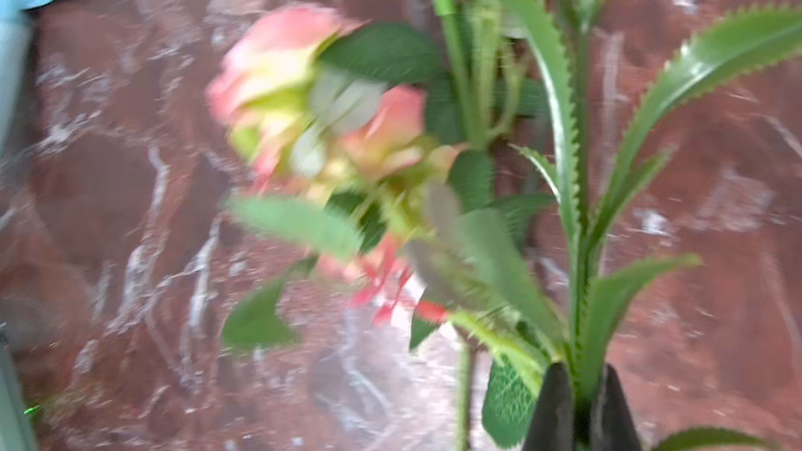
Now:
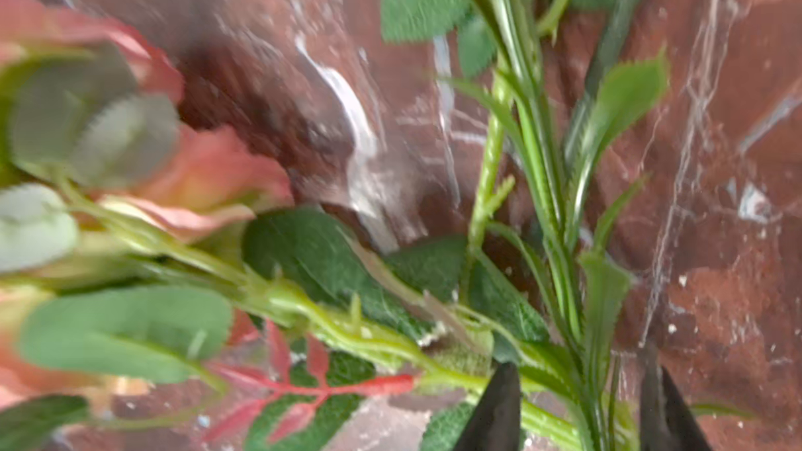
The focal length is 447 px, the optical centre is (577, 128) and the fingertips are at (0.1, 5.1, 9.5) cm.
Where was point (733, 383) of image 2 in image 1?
[662, 356]
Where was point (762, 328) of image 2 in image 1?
[675, 311]
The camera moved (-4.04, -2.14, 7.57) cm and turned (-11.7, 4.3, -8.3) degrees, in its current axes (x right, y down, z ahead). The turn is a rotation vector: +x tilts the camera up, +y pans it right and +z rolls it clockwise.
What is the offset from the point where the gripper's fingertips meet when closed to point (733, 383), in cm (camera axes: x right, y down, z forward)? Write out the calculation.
Same point in image 1: (662, 356)
Lens distortion: small
Corrected for the turn = (662, 356) rotated by (11.7, -4.3, 8.3) degrees = (598, 256)
Parallax in x = 598 - 733 = -135 px
Pixels from centre = 598 - 577 = 21 px
Depth = (focal length * move right - pixels from centre * move ahead) / parallax = (447 * (-4.04) - 21 * 7.57) / (-135) = (-1805.88 - 158.97) / (-135) = -1964.85 / (-135) = 14.6 cm
Right of the camera ≈ 5.1 cm
Down from the camera ≈ 7.8 cm
Offset = (right, down, depth) - fingertips = (5.1, 7.8, 14.6) - (0.1, 5.1, 9.5) = (5.0, 2.7, 5.1) cm
If I closed now, would that point be between the fingertips? no
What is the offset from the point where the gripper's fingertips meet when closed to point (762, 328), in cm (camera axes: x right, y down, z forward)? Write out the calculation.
Same point in image 1: (675, 311)
Lens distortion: small
Corrected for the turn = (675, 311) rotated by (11.7, -4.3, 8.3) degrees = (616, 219)
Parallax in x = 616 - 762 = -146 px
Pixels from centre = 616 - 577 = 39 px
Depth = (focal length * move right - pixels from centre * move ahead) / parallax = (447 * (-4.04) - 39 * 7.57) / (-146) = (-1805.88 - 295.23) / (-146) = -2101.11 / (-146) = 14.4 cm
Right of the camera ≈ 6.0 cm
Down from the camera ≈ 6.0 cm
Offset = (right, down, depth) - fingertips = (6.0, 6.0, 14.4) - (0.1, 5.1, 9.5) = (5.9, 0.9, 4.9) cm
If I closed now, would that point be between the fingertips? no
